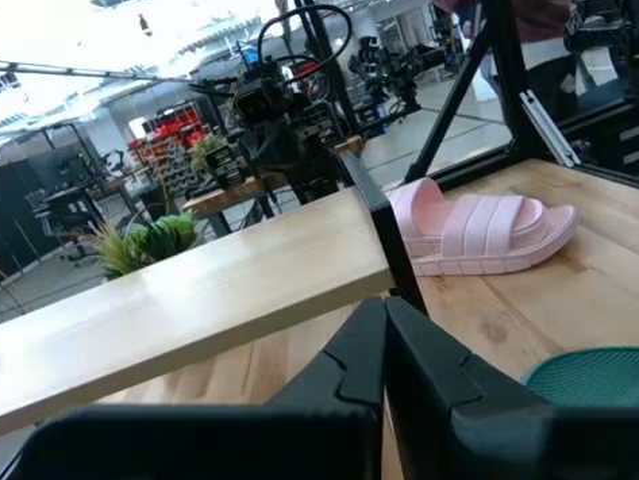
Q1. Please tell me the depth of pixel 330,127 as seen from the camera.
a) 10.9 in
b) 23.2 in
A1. b) 23.2 in

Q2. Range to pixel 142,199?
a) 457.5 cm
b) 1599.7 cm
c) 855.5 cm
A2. a) 457.5 cm

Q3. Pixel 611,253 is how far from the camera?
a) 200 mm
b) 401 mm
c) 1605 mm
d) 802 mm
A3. b) 401 mm

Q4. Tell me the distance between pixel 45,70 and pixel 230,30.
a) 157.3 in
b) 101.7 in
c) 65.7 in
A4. c) 65.7 in

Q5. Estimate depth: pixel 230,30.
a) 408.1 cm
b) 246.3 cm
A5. a) 408.1 cm

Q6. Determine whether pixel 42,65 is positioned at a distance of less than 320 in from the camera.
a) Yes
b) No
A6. a) Yes

